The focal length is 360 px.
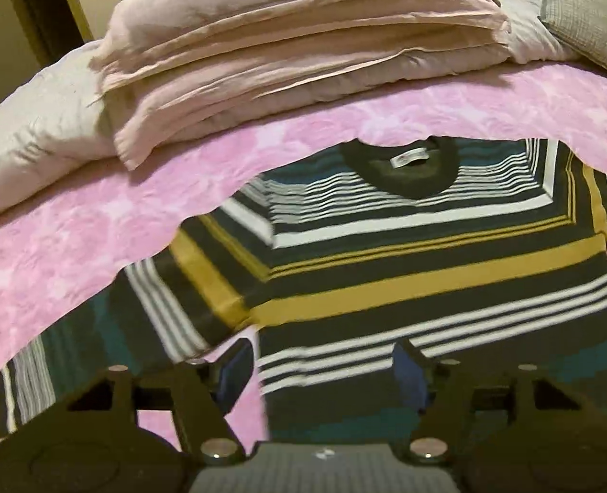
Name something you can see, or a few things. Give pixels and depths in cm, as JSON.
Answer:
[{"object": "pink bedspread", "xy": [71, 224], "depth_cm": 52.5}, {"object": "striped sweater", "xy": [430, 262], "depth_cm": 37.8}]

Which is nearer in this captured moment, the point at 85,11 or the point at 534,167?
the point at 534,167

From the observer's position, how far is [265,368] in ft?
1.099

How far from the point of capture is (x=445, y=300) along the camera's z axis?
349 mm

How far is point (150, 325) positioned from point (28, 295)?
0.270m

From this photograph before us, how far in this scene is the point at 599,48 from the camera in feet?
2.008

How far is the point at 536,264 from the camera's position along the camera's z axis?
1.165 ft

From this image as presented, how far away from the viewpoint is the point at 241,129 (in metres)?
0.591

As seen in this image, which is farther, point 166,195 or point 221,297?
point 166,195

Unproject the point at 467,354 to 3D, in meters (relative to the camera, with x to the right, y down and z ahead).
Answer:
(0.156, 0.103, 0.310)

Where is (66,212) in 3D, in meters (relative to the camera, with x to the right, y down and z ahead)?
(-0.428, -0.067, 0.547)

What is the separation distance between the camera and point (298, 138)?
21.90 inches

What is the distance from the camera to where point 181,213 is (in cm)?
49.6

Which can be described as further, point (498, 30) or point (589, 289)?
point (498, 30)

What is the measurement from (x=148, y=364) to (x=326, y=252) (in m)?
0.237

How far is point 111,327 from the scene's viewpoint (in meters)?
0.388

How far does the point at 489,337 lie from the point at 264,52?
0.509m

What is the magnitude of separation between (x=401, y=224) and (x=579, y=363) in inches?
10.23
